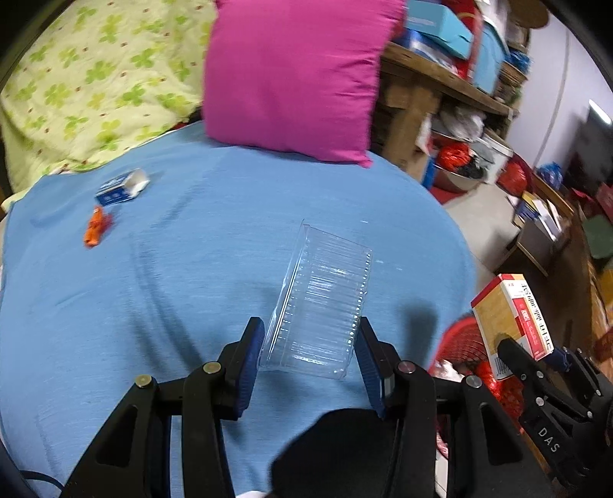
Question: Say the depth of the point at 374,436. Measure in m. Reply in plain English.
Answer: Seen from the camera, the point at 374,436 lies at a depth of 0.148m.

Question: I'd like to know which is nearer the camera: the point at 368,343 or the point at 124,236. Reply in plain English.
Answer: Weighing the point at 368,343 against the point at 124,236 for camera distance, the nearer is the point at 368,343.

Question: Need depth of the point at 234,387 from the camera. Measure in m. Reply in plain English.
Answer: The photo places the point at 234,387 at a depth of 0.066m.

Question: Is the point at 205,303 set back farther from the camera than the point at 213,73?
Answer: No.

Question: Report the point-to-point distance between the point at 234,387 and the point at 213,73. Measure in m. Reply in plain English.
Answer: The point at 213,73 lies at a distance from the point at 234,387 of about 0.491m.

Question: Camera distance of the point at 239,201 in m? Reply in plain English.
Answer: Relative to the camera, the point at 239,201 sits at a depth of 0.316m.

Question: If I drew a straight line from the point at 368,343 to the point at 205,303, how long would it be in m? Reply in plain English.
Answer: The point at 368,343 and the point at 205,303 are 0.179m apart.

